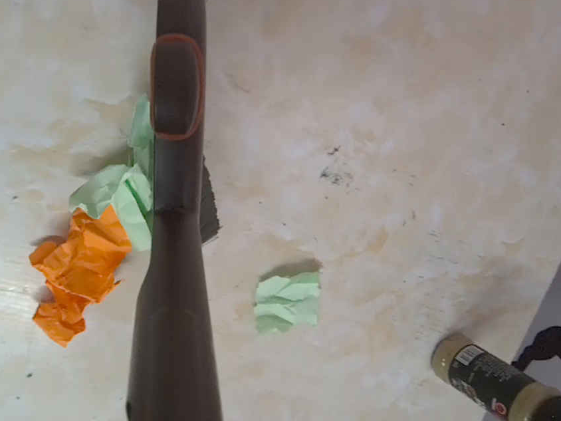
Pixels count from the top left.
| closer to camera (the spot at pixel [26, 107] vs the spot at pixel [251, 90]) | the spot at pixel [26, 107] |
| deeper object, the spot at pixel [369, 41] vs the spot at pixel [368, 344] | the spot at pixel [368, 344] |
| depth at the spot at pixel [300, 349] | 348 millimetres |
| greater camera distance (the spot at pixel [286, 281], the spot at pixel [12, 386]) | the spot at pixel [286, 281] |
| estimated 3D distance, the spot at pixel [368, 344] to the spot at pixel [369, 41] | 215 millimetres |
